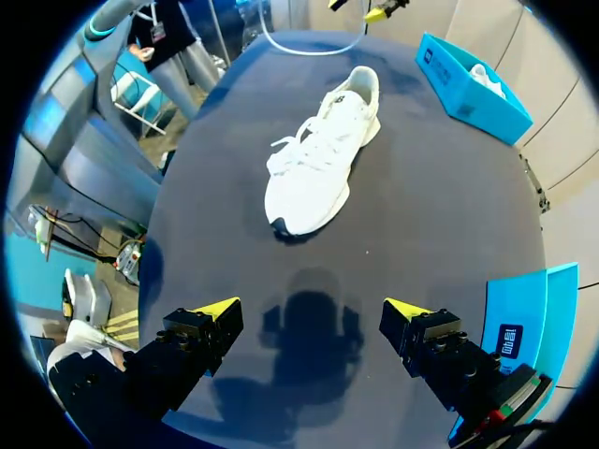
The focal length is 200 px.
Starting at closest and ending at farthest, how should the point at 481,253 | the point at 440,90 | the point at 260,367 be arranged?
the point at 260,367, the point at 481,253, the point at 440,90

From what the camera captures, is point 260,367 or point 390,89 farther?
point 390,89

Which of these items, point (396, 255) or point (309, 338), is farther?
point (396, 255)

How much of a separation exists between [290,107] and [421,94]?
35.6 centimetres

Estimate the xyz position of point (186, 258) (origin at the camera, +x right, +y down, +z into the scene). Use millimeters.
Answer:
(-204, 46, 270)

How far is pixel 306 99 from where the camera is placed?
362 millimetres

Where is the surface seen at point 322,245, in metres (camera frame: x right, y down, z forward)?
(0.013, 0.021, 0.273)

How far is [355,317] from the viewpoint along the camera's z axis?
0.244m

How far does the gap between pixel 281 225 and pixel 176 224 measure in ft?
0.690

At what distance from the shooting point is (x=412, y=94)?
0.375 metres

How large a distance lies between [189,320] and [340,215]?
0.244 meters

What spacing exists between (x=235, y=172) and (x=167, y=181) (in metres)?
0.164

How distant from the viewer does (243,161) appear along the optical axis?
0.317 meters

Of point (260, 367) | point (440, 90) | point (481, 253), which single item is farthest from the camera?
point (440, 90)

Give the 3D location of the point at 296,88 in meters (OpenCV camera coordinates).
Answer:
(-0.040, -0.334, 0.376)

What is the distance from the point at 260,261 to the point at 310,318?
0.105 m

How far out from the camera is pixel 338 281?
0.259 metres

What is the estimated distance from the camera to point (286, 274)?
0.862ft

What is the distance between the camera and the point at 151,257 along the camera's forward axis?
269 mm

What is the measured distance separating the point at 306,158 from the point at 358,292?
18.7cm

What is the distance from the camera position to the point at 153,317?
239 mm

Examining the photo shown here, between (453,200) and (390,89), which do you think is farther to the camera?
(390,89)

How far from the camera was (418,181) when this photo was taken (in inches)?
11.80
